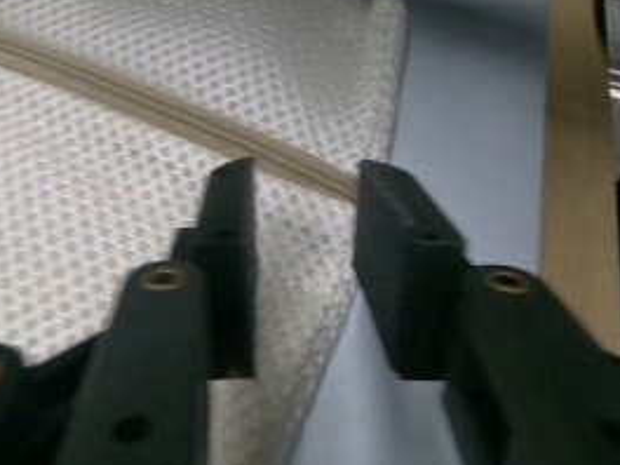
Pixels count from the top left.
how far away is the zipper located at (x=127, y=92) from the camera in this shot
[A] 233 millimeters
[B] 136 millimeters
B
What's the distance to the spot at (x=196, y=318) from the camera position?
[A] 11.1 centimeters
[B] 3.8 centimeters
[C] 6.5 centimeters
C
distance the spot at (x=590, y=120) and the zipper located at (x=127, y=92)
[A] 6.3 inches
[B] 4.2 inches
A
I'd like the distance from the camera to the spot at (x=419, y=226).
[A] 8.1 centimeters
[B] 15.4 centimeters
A
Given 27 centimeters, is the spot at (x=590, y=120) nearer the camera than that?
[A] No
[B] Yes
B
